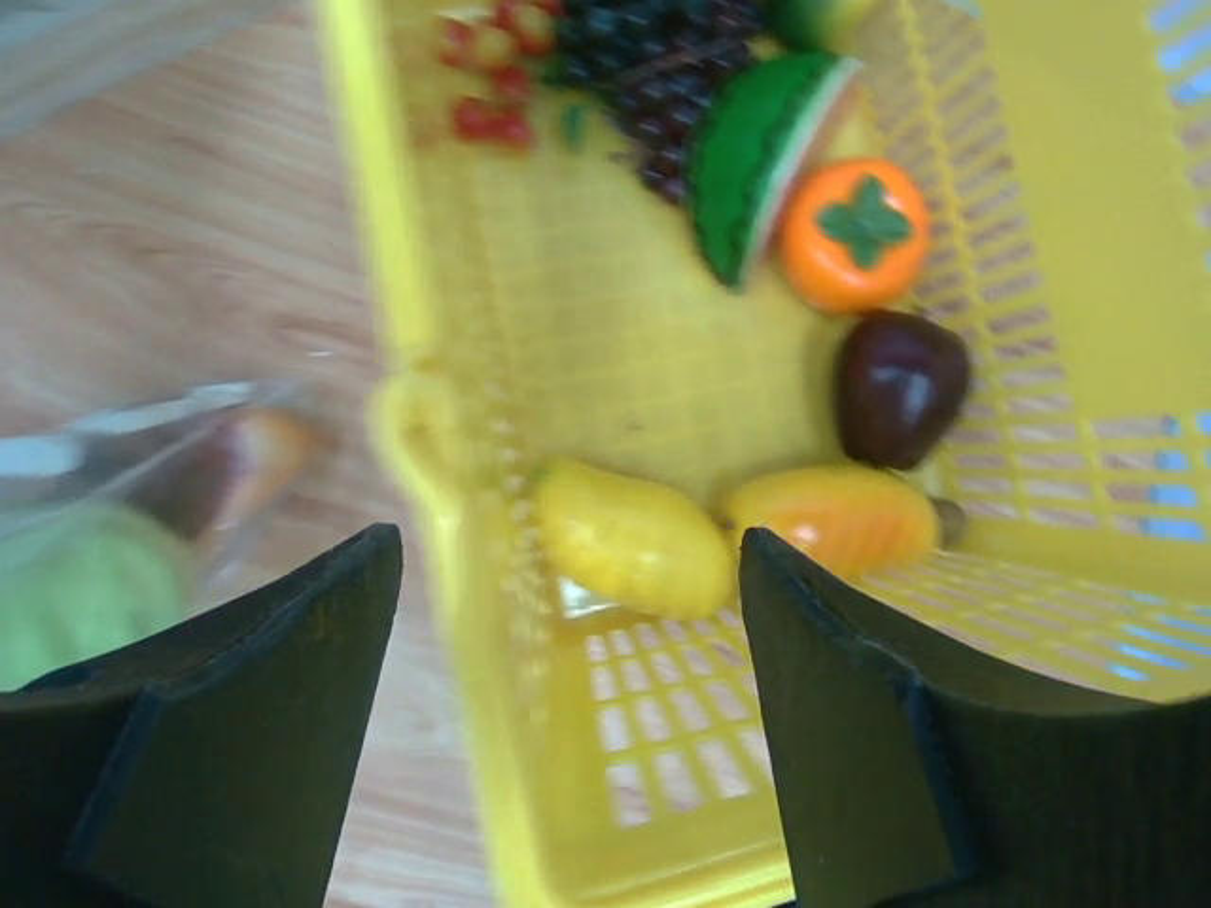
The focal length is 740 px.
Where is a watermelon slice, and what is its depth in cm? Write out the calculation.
Position in the image: (780, 108)
Edge pixels: (698, 245), (813, 53)
Size in the image = √((813 − 698)² + (245 − 53)²) = 224 px
Actual size ≈ 11.7 cm
Distance = focal length × actual size ÷ size in the image = 740 × 11.7 ÷ 224 = 38.7 cm
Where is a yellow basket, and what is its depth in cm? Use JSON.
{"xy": [553, 313], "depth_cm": 43.0}
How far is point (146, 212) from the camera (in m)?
0.41
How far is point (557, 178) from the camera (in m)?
0.43
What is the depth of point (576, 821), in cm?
22.0
